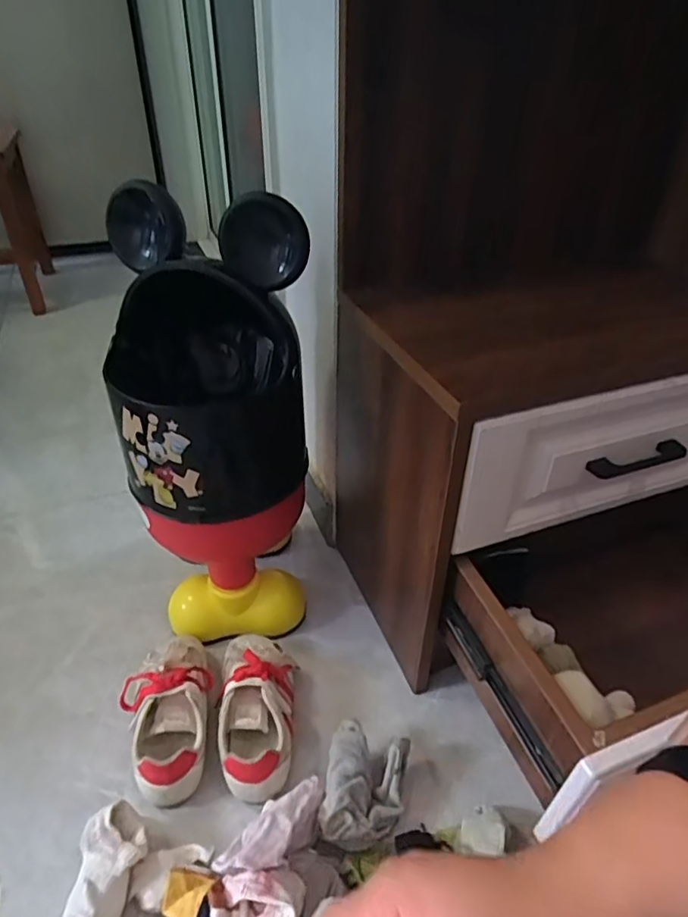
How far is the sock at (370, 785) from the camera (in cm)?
62.8
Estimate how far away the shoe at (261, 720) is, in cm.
70.1
